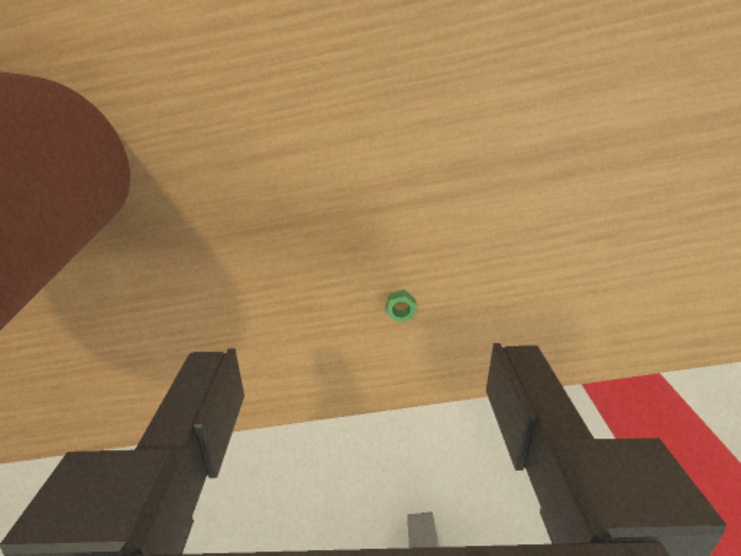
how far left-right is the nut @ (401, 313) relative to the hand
0.018 m to the right
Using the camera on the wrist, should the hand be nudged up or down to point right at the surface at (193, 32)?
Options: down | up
up
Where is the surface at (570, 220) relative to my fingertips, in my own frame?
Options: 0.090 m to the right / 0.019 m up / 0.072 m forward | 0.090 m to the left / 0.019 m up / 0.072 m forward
0.090 m to the right / 0.019 m up / 0.072 m forward
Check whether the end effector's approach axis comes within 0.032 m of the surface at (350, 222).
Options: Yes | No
Yes
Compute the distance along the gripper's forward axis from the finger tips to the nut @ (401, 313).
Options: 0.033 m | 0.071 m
0.071 m
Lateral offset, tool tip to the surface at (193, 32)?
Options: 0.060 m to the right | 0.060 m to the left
0.060 m to the left
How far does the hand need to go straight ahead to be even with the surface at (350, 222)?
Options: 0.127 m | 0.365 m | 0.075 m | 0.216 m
0.075 m
